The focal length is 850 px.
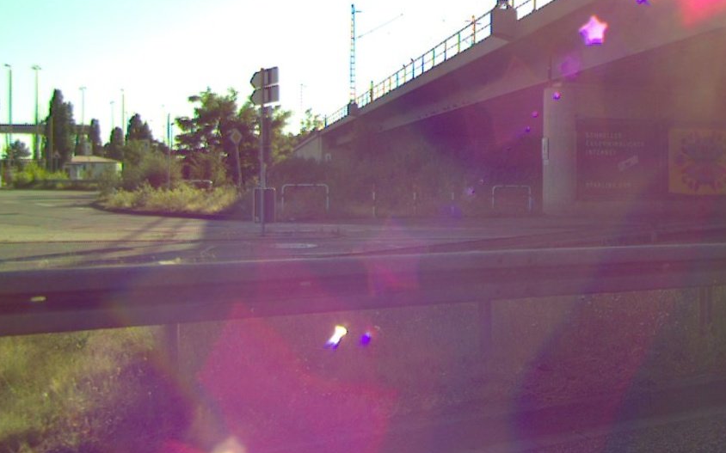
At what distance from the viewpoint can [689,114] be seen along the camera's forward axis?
30440 mm

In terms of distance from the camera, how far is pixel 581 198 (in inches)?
1175

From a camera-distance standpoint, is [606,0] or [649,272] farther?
[606,0]

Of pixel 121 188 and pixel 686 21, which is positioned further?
pixel 121 188

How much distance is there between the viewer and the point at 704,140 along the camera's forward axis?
31353 millimetres

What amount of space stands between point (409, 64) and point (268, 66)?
100 feet

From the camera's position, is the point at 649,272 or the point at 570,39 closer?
the point at 649,272

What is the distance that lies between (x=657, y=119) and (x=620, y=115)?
1.69m

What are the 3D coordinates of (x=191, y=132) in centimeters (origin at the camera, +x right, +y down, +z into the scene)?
(-1045, -566, 5460)

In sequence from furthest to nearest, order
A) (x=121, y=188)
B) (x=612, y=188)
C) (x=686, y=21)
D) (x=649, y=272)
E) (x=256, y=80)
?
1. (x=121, y=188)
2. (x=612, y=188)
3. (x=686, y=21)
4. (x=256, y=80)
5. (x=649, y=272)

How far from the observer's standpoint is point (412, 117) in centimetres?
6205

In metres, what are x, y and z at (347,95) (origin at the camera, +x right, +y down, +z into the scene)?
(-1.19, -10.49, 71.29)

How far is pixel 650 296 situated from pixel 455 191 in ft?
86.6

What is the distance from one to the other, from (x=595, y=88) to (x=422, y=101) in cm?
2536

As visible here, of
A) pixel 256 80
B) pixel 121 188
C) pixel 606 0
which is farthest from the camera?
pixel 121 188

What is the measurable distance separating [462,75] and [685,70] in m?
15.9

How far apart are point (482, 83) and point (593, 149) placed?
38.5ft

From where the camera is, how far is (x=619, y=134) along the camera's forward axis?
30223mm

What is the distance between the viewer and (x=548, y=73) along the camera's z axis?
31.3 meters

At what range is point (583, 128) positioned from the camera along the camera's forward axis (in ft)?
97.6

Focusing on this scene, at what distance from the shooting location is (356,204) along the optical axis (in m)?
29.1

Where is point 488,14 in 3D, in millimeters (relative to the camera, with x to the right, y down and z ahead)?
(4417, -7209, 29261)

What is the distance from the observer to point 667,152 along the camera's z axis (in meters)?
30.9
